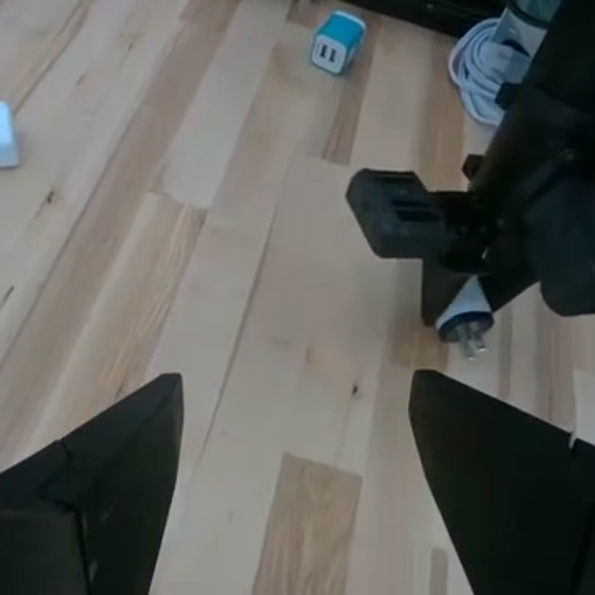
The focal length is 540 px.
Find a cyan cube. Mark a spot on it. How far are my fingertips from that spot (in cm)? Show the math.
Where the fingertips would meet: pixel (304, 397), depth ≈ 11.0 cm
Cyan cube: pixel (341, 33), depth ≈ 44.8 cm
Forward = object depth − fingertip depth = 44.8 − 11.0 = 33.8 cm
Right of the fingertips ≈ 6.3 cm
Down from the fingertips ≈ -24.6 cm
Distance = √(forward² + right² + down²) = √(33.8² + 6.3² + (-24.6)²) = 42.3 cm
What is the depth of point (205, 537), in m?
0.272
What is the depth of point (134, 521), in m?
0.075
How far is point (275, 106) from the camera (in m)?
0.436
